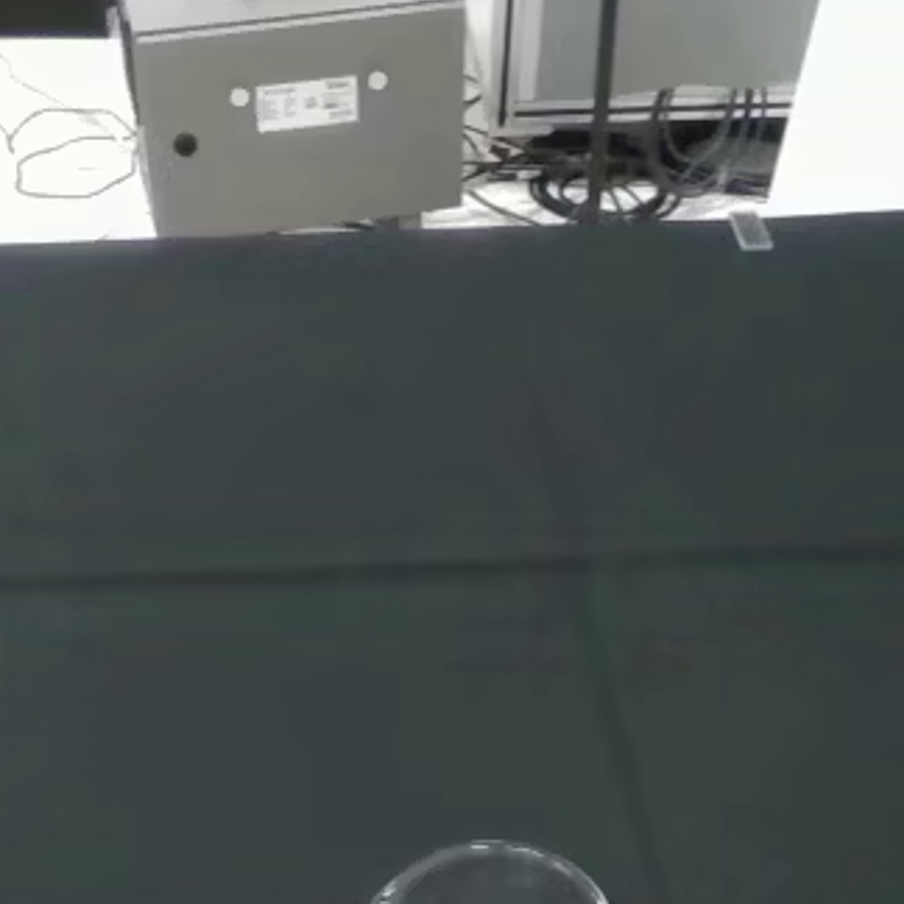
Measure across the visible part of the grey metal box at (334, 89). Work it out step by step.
True span ≈ 39.4 cm
Endpoints: (137, 110), (462, 76)
Span in pixels = √((462 - 137)² + (110 - 76)²) = 327 px
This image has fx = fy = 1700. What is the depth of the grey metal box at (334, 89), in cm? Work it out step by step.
Depth = focal length × true span / span in pixels = 1700 × 39.4 / 327 = 204.8 cm
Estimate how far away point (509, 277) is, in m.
1.014
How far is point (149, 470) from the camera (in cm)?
86.1
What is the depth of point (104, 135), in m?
2.615
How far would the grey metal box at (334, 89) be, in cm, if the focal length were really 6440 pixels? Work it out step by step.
Depth = focal length × true span / span in pixels = 6440 × 39.4 / 327 = 776.0 cm
